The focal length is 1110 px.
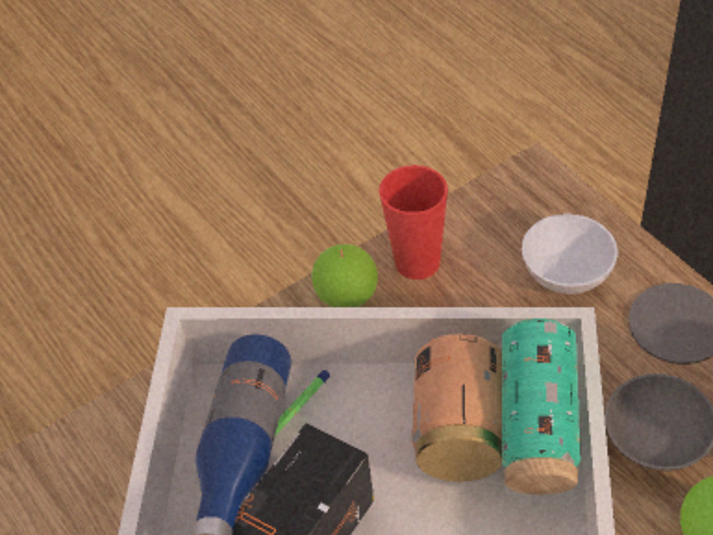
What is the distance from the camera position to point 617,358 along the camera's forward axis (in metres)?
1.077

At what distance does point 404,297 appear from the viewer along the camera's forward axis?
45.24 inches

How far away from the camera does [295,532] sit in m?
0.893

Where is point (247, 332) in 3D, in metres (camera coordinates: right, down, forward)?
(-0.101, 0.062, 1.067)

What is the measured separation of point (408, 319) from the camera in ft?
3.403

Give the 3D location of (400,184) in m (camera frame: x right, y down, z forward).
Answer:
(0.046, -0.084, 1.126)

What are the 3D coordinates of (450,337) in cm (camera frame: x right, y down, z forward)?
(8.6, 6.4, 100.3)

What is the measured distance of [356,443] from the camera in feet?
3.404

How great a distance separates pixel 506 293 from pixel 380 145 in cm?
151.3

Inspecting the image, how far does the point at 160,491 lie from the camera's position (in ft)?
3.250

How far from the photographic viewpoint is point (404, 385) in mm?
1074

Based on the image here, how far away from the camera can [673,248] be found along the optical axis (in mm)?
1561

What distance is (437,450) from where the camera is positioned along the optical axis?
95.6cm
